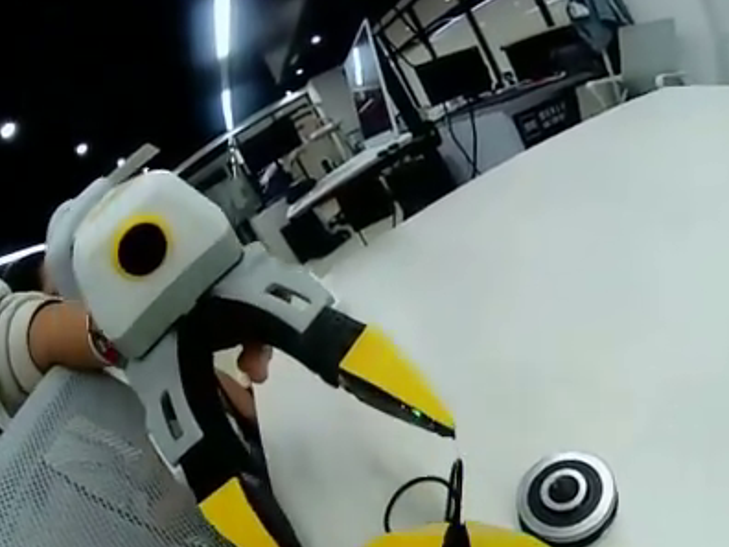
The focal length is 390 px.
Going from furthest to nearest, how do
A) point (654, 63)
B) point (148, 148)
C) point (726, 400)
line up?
1. point (148, 148)
2. point (654, 63)
3. point (726, 400)

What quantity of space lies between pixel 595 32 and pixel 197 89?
416.6 cm

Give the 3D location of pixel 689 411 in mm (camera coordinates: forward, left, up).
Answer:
(125, -148, -59)

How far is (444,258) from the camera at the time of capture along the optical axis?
0.419 m

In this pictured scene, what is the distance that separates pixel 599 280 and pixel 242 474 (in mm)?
257

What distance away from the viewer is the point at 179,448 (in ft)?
0.434

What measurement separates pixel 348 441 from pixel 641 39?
247.5 centimetres

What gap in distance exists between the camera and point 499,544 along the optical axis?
0.076m

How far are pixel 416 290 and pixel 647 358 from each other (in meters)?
0.245

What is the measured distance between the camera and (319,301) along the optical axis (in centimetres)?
15.9

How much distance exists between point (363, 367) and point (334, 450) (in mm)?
144

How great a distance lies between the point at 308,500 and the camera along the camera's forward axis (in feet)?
0.719

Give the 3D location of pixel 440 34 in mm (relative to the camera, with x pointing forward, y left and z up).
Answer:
(4040, -737, 2937)

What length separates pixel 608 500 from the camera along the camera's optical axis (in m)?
0.105

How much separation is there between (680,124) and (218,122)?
557.9 cm

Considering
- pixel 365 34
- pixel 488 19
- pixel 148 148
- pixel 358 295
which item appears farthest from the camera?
pixel 148 148

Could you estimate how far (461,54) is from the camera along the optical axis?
8.194 ft

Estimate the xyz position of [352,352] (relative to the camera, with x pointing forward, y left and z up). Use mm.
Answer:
(140, 5, -28)

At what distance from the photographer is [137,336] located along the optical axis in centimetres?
15.4

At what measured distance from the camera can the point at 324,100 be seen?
5033mm

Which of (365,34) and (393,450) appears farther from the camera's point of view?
(365,34)

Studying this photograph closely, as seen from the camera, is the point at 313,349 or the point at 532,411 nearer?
the point at 313,349
